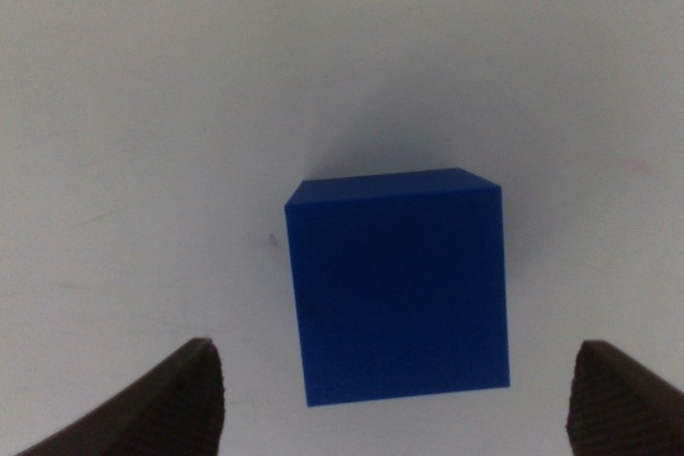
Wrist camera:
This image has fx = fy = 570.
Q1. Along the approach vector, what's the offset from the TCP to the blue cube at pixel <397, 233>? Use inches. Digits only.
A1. 0.8

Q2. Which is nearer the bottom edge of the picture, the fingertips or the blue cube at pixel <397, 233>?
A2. the fingertips

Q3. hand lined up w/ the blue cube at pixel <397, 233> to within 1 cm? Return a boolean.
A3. false

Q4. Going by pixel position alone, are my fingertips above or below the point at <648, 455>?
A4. above

